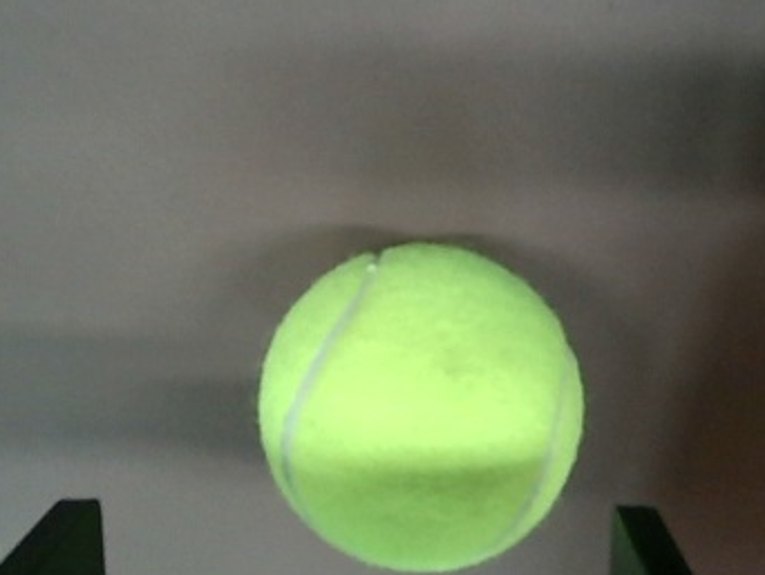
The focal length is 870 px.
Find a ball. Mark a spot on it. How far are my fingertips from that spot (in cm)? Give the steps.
Where the fingertips would meet: pixel (364, 524), depth ≈ 16.4 cm
Ball: pixel (421, 403), depth ≈ 15.1 cm
Forward = object depth - fingertip depth = 15.1 - 16.4 = -1.3 cm
Right of the fingertips ≈ 1.1 cm
Down from the fingertips ≈ -2.6 cm
Straight-line distance = √(forward² + right² + down²) = √((-1.3)² + 1.1² + (-2.6)²) = 3.1 cm
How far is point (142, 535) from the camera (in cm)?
22.9
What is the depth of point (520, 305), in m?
0.165
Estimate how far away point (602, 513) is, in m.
0.236
